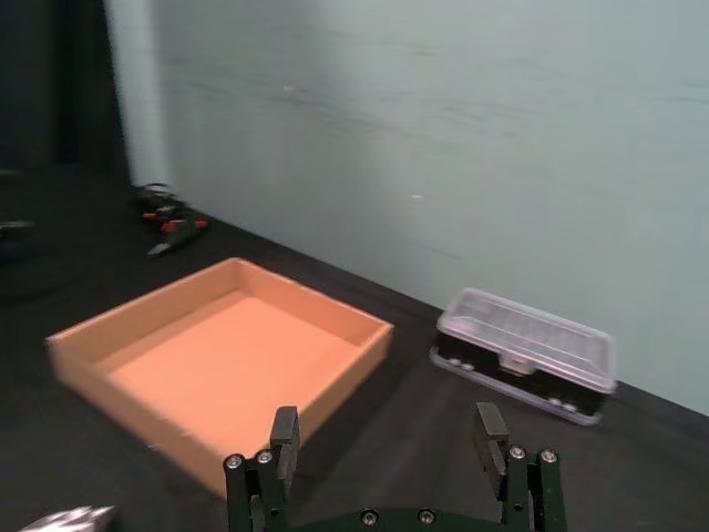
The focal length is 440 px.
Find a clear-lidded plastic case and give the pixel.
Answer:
(526, 353)

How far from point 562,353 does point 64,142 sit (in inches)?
38.60

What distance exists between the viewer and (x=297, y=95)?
0.87 metres

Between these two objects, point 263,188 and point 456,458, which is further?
point 263,188

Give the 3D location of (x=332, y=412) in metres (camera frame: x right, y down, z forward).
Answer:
(-0.017, 0.120, 0.359)

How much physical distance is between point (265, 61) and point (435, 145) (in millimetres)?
409

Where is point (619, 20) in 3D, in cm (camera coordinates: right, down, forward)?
(34.3, -31.8, 55.7)

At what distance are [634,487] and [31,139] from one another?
1046mm

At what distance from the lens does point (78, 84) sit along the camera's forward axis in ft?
2.95

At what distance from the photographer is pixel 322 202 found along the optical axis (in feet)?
3.01

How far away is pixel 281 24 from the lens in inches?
32.85

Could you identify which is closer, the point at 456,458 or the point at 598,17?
the point at 456,458

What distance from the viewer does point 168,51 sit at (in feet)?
3.36

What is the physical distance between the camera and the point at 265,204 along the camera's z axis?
1.01 m

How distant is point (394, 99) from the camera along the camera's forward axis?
2.482 ft

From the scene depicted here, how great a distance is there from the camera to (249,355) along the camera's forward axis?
1.338 ft

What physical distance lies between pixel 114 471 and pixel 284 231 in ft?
2.47

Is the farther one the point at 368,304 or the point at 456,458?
the point at 368,304
